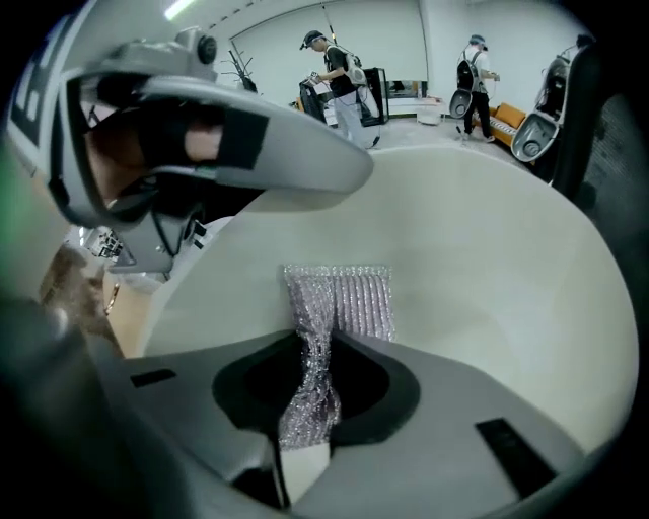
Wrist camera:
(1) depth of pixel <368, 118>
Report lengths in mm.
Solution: 2332 millimetres
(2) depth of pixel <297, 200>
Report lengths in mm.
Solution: 100 millimetres
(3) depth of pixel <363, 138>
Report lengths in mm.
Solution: 2154 millimetres
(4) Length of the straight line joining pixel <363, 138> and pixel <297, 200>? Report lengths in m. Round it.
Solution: 2.91 metres
